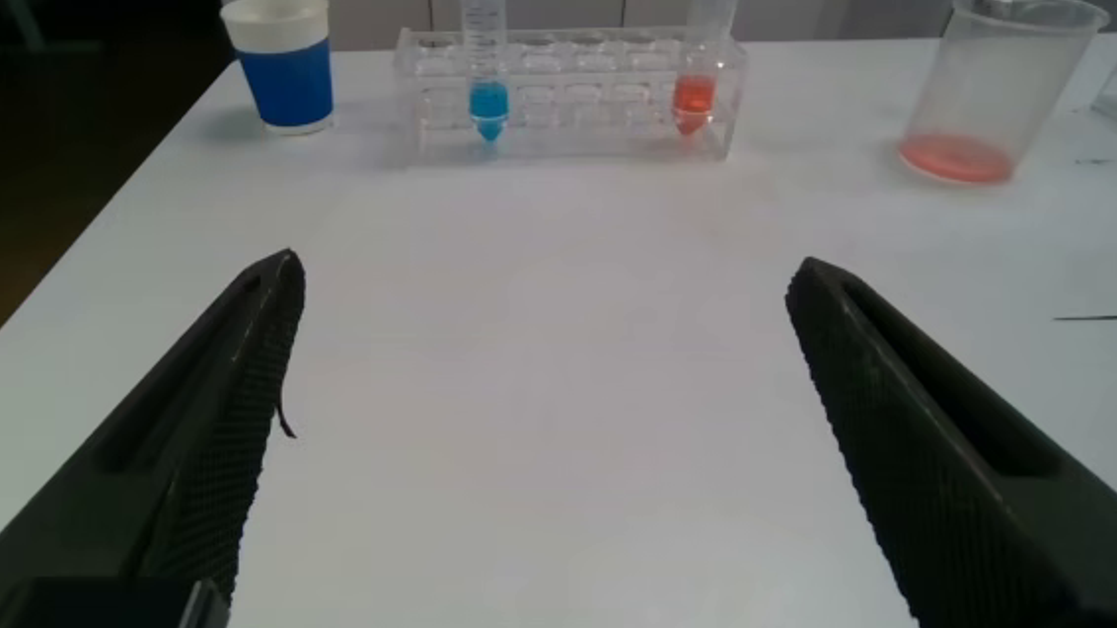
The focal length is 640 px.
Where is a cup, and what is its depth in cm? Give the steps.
Pixel: (275, 60)
Endpoints: (241, 64), (328, 60)
Span in pixels = √((328 − 241)² + (64 − 60)²) = 87 px
True span ≈ 6.4 cm
Distance from the camera = focal length × true span ÷ span in pixels = 640 × 6.4 ÷ 87 = 47.1 cm
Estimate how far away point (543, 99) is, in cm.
44.1
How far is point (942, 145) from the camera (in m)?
0.425
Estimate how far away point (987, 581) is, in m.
0.068
